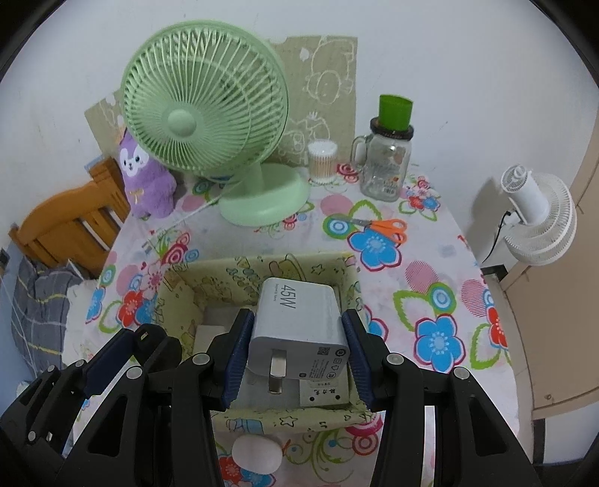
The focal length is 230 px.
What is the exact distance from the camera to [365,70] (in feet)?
1.02

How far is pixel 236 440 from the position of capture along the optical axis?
0.590 ft

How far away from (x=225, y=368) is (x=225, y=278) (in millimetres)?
167

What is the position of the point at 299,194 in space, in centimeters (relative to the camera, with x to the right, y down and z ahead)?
(0.3, -10.9, 39.6)

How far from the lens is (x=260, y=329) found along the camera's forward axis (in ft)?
0.32

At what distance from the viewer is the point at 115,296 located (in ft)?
1.03

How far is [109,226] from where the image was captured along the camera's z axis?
521 mm

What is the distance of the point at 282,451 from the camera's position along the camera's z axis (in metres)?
0.18

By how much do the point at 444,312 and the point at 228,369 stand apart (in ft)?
0.96

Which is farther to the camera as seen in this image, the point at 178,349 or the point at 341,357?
the point at 178,349

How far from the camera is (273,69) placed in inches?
6.41

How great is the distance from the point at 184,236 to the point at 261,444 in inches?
13.74

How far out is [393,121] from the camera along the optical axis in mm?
275

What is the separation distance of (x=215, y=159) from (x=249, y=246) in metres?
0.15

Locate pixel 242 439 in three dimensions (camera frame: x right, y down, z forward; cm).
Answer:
(-5.8, 19.2, 18.1)

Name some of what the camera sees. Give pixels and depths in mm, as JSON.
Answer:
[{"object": "white charger", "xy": [299, 323], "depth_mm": 104}, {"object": "flowered tablecloth", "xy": [435, 299], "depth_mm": 272}]

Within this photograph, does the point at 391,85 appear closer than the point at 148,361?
No

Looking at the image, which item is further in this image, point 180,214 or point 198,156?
point 180,214
